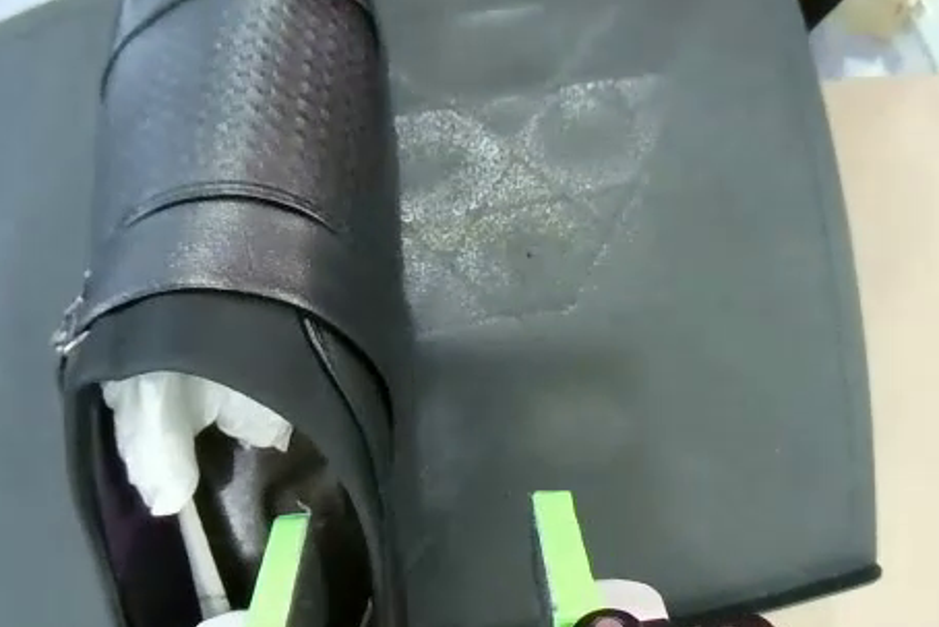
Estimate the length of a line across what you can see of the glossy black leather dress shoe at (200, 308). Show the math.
Physical size ~ 7.3 cm
Opposite edges: (73, 307), (404, 311)
Size in the image = sqrt((404 - 73)**2 + (311 - 307)**2) = 331 px
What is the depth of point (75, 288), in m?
0.235
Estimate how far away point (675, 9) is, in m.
0.214
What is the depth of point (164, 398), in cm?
16.3
